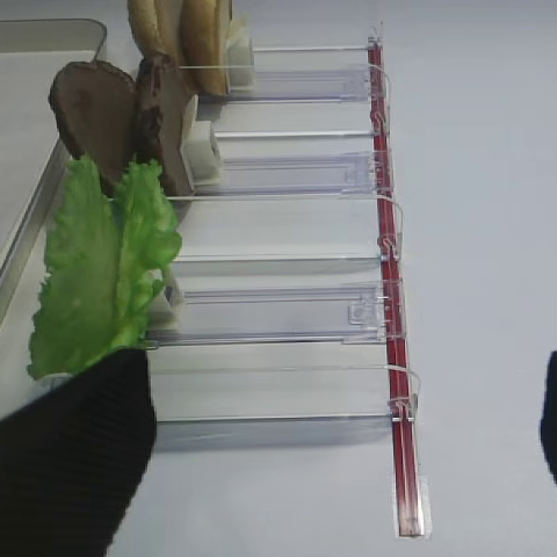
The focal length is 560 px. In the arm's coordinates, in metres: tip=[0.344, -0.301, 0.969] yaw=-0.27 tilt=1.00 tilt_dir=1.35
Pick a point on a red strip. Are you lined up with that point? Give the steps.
Red strip: pixel (390, 293)
Where the gripper would land if lowered straight down: (373, 532)
Error right in the image ≈ 0.013 m
Error up in the image ≈ 0.131 m
Image right, in the arm's axes = (cos(yaw), sin(yaw)) = (cos(-0.27), sin(-0.27)) = (0.964, -0.267)
Image up, in the arm's axes = (-sin(yaw), cos(yaw)) = (0.267, 0.964)
Move = error right · image right + error up · image up = 0.013 · (0.964, -0.267) + 0.131 · (0.267, 0.964) = (0.048, 0.123) m
Target = tip + move = (0.344, -0.301) + (0.048, 0.123) = (0.392, -0.178) m
Length of the move = √(0.048² + 0.123²) = 0.132 m
Lined up (within 0.02 m)? 0.132 ≥ 0.02, so no
